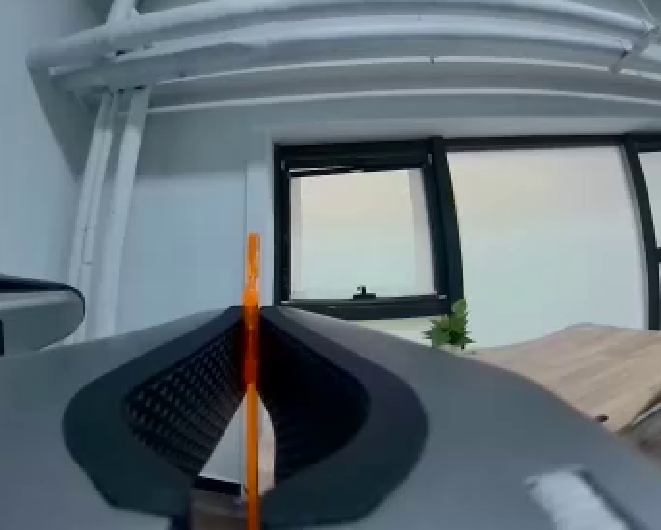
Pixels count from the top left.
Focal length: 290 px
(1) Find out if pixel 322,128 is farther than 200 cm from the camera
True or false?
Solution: false
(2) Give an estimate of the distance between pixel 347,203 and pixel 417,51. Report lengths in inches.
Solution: 32.5
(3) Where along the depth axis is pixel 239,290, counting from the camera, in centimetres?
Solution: 122.4
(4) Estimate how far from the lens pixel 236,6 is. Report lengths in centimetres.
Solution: 69.4
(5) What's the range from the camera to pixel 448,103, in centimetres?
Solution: 127.3
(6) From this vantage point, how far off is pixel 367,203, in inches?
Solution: 61.8
